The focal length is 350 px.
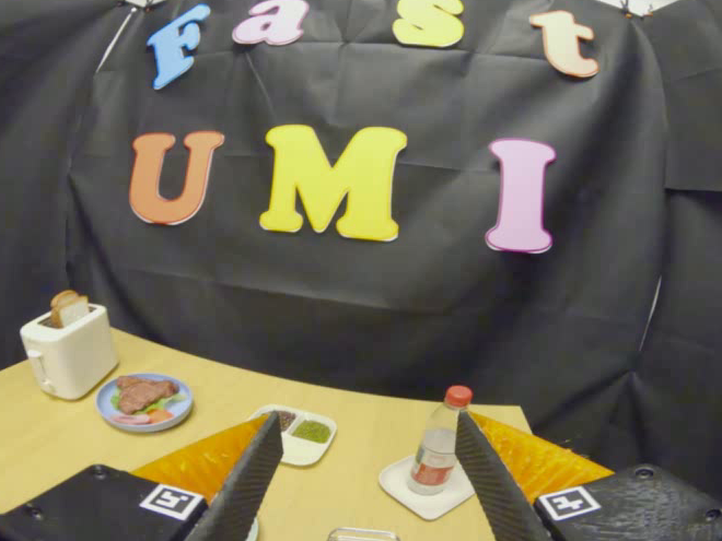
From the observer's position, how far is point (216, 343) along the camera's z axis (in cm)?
85.2

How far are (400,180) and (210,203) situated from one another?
45.5 centimetres

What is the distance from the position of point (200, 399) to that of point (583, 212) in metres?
0.92

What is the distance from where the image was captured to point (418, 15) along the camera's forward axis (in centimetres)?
62.1

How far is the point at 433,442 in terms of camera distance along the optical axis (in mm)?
351

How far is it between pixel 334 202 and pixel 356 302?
255mm

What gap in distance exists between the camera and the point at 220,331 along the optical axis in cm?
84.3

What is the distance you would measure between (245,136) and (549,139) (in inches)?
27.46

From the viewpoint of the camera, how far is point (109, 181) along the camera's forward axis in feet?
2.65

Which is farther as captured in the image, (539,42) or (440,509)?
(539,42)

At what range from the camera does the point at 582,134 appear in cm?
61.9

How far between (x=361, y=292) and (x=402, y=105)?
1.590 feet

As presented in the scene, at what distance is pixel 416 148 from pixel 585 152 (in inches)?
15.41

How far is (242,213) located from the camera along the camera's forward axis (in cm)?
78.1

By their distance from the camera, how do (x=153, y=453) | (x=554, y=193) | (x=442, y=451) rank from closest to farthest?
(x=442, y=451) → (x=153, y=453) → (x=554, y=193)

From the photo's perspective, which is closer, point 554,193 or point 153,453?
point 153,453

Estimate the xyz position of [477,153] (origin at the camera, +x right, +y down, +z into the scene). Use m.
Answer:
(0.246, -0.287, 0.685)

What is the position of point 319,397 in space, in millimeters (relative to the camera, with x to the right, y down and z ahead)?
(-85, 292, 663)

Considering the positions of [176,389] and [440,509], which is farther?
[176,389]

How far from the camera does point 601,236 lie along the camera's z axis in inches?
26.02

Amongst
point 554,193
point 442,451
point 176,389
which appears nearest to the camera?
point 442,451

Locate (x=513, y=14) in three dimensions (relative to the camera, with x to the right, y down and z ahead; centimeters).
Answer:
(36.9, -73.7, 58.2)

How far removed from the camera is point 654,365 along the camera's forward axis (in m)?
0.58
